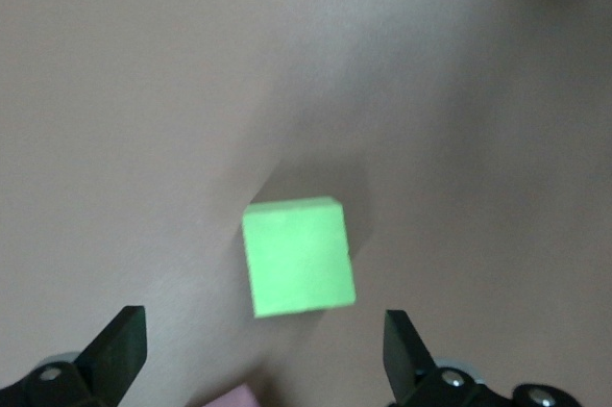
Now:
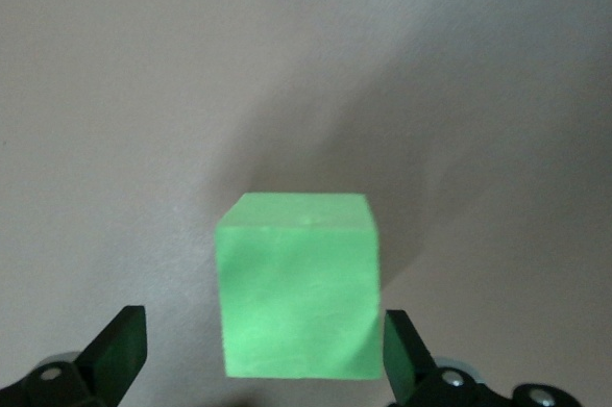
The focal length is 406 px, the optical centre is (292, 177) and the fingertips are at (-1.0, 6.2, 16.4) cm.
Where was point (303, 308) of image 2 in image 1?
[303, 261]
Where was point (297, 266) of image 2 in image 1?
[296, 234]
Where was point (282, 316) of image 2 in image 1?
[289, 268]
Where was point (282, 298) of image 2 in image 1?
[288, 256]
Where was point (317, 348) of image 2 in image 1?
[314, 286]
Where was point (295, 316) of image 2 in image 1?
[298, 267]
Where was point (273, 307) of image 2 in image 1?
[283, 263]
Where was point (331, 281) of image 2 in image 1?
[318, 241]
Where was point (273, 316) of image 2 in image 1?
[284, 269]
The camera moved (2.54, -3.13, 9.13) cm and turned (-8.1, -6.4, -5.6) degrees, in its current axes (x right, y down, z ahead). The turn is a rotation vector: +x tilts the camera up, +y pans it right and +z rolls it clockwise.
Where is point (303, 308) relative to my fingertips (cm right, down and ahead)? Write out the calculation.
Same point in image 1: (303, 261)
Lens distortion: small
With the camera's turn undone = (303, 261) rotated by (8.1, 6.4, 5.6) degrees = (343, 206)
Parallax in y = 206 - 308 = -102 px
Pixels from centre = 206 - 177 = 29 px
Depth = (focal length * move down - pixels from centre * move ahead) / parallax = (406 * (-3.13) - 29 * 9.13) / (-102) = (-1270.78 - 264.77) / (-102) = -1535.55 / (-102) = 15.1 cm
Right of the camera = (x - centre x) * depth / focal length = (303 - 292) * 15.1 / 406 = 0.4 cm
Down from the camera = (y - centre y) * depth / focal length = (308 - 177) * 15.1 / 406 = 4.9 cm
Offset = (right, down, depth) - fingertips = (0.4, 4.9, 15.1) - (-1.0, 6.2, 16.4) = (1.4, -1.3, -1.3) cm
Between the fingers? maybe
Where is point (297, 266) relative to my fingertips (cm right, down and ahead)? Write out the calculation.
Same point in image 1: (296, 234)
Lens distortion: small
With the camera's turn undone = (296, 234) rotated by (8.1, 6.4, 5.6) degrees = (339, 179)
Parallax in y = 179 - 266 = -87 px
Pixels from centre = 179 - 177 = 2 px
Depth = (focal length * move down - pixels from centre * move ahead) / parallax = (406 * (-3.13) - 2 * 9.13) / (-87) = (-1270.78 - 18.26) / (-87) = -1289.04 / (-87) = 14.8 cm
Right of the camera = (x - centre x) * depth / focal length = (297 - 292) * 14.8 / 406 = 0.2 cm
Down from the camera = (y - centre y) * depth / focal length = (266 - 177) * 14.8 / 406 = 3.2 cm
Offset = (right, down, depth) - fingertips = (0.2, 3.2, 14.8) - (-1.0, 6.2, 16.4) = (1.2, -3.0, -1.6) cm
Between the fingers? no
